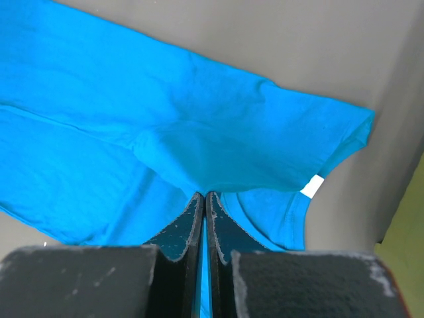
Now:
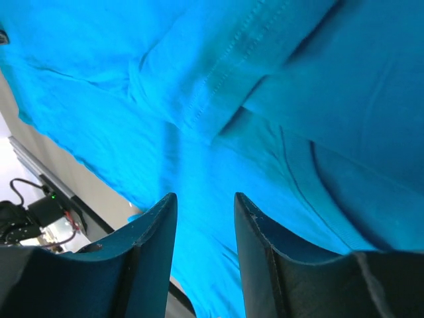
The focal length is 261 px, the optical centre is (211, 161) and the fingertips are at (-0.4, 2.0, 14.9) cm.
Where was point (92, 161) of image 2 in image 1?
[8, 198]
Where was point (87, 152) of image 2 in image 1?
[8, 189]
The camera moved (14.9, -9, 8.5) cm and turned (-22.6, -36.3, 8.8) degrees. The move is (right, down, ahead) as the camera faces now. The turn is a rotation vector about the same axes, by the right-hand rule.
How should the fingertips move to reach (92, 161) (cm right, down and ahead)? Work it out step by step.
Same point in image 1: (8, 198)
Lens distortion: small
Corrected for the turn = (8, 198) rotated by (22.6, 36.3, -8.8) degrees = (203, 107)
Disparity in x = 203 - 92 = 111 px
Pixels from centre = 203 - 211 = -8 px
Depth = (focal length · move right - pixels from centre · move ahead) / disparity = (261 · 14.9 - (-8) · 8.5) / 111 = (3888.9 - (-68)) / 111 = 3956.9 / 111 = 35.6 cm
Right of the camera ≈ -16.5 cm
Down from the camera ≈ 0.0 cm
Offset = (right, down, depth) - fingertips = (-16.5, 0.0, 35.6) - (-0.4, 2.0, 14.9) = (-16.1, -2.0, 20.7) cm
Between the fingers? no
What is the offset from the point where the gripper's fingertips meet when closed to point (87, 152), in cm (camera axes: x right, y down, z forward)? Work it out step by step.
Same point in image 1: (8, 189)
Lens distortion: small
Corrected for the turn = (8, 189) rotated by (22.6, 36.3, -8.8) degrees = (201, 100)
Disparity in x = 201 - 87 = 114 px
Pixels from centre = 201 - 211 = -10 px
Depth = (focal length · move right - pixels from centre · move ahead) / disparity = (261 · 14.9 - (-10) · 8.5) / 114 = (3888.9 - (-85)) / 114 = 3973.9 / 114 = 34.9 cm
Right of the camera ≈ -16.9 cm
Down from the camera ≈ -1.2 cm
Offset = (right, down, depth) - fingertips = (-16.9, -1.2, 34.9) - (-0.4, 2.0, 14.9) = (-16.5, -3.2, 20.0) cm
Between the fingers? no
